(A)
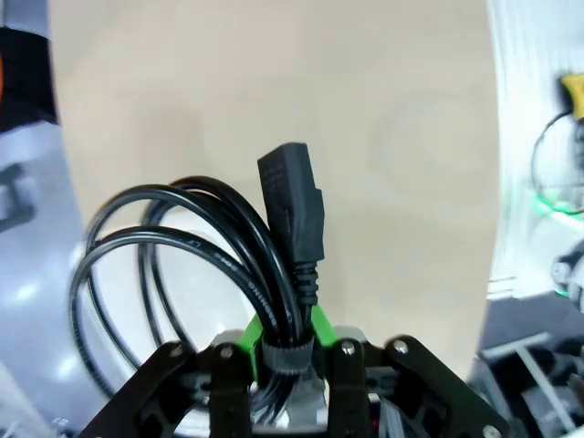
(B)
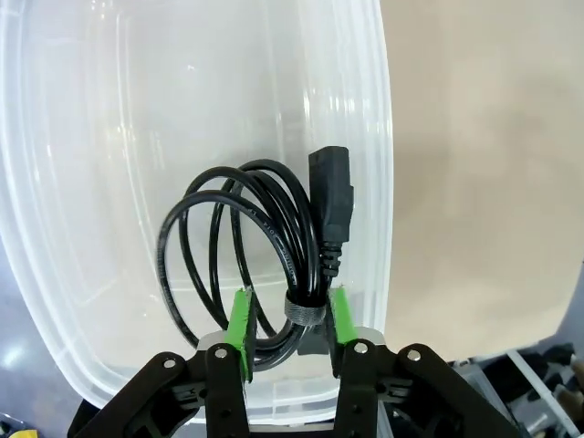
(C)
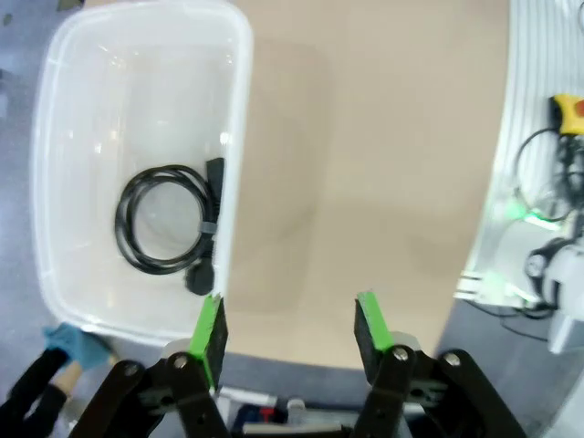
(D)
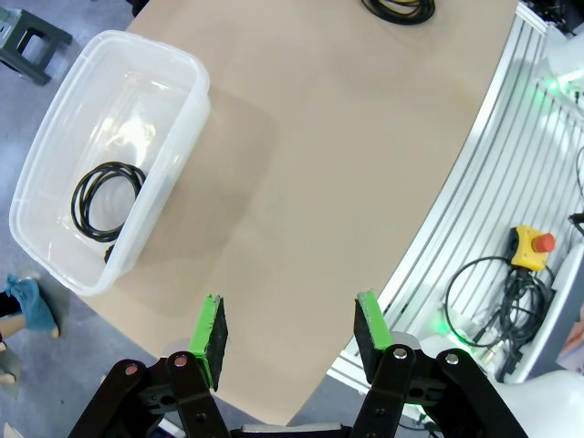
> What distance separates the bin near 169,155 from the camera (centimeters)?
It's 36.8cm away.
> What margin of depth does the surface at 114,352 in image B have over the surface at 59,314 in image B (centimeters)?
Approximately 3.9cm.
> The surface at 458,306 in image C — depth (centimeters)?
That's 139.8cm.
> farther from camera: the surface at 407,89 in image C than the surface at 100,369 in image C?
Nope
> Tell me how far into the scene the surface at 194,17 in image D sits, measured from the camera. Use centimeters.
Looks like 47.0cm.
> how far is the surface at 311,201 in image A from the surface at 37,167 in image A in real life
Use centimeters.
The distance is about 185.8cm.
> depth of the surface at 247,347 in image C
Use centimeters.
Approximately 43.9cm.
